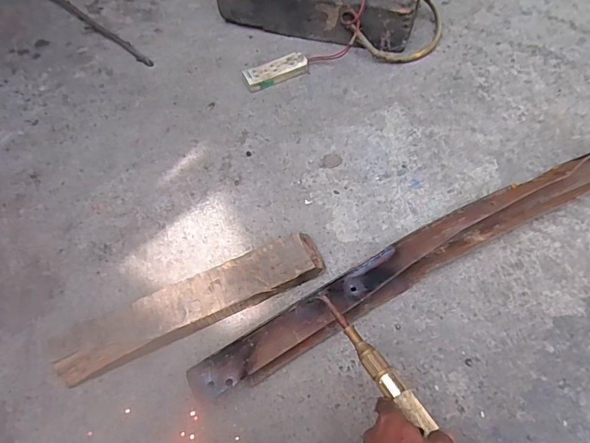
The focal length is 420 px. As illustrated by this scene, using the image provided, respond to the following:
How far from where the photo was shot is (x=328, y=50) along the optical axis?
0.940m

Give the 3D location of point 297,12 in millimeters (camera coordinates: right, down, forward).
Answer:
(5, -448, 909)

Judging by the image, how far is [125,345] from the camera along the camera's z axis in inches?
23.26

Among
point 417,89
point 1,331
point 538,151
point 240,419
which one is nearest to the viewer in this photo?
point 240,419

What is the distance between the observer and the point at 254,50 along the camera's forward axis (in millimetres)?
951

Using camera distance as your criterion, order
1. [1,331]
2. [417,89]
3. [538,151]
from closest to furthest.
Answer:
1. [1,331]
2. [538,151]
3. [417,89]

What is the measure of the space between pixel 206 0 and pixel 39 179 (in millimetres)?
597

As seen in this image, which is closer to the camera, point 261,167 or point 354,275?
point 354,275

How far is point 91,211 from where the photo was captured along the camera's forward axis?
75.4 cm

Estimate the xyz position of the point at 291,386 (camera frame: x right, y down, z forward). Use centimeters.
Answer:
(-0.5, 22.6, 58.0)

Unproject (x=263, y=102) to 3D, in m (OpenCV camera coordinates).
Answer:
(-0.064, -0.245, 0.870)

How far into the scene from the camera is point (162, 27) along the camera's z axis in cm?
101.4

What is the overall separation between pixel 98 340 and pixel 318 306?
31.1cm

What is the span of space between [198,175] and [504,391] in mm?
592

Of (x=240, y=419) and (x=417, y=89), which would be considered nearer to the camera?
(x=240, y=419)

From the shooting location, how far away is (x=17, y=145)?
84.7cm

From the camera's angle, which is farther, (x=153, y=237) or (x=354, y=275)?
(x=153, y=237)

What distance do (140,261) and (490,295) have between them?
1.801 ft

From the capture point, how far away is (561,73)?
2.778 ft

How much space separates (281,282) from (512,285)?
0.346 metres

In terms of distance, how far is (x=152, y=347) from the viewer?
59.5 centimetres

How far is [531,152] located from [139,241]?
0.707 metres

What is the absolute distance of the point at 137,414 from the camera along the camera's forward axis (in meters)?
0.573
